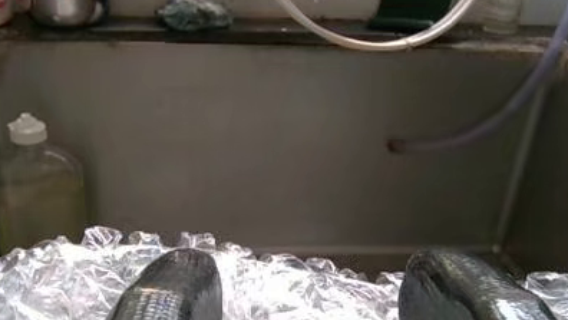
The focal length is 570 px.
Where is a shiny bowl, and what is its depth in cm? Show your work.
Position in the image: (75, 0)
Endpoints: (27, 1), (108, 1)
Span in the image = 108 - 27 = 81 px
True span ~ 6.7 cm
Distance = focal length * true span / span in the image = 570 * 6.7 / 81 = 47.1 cm
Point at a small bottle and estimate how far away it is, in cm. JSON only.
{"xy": [36, 181], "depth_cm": 49.3}
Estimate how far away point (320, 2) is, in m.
0.55
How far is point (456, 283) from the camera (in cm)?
8.4
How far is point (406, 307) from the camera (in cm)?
11.1
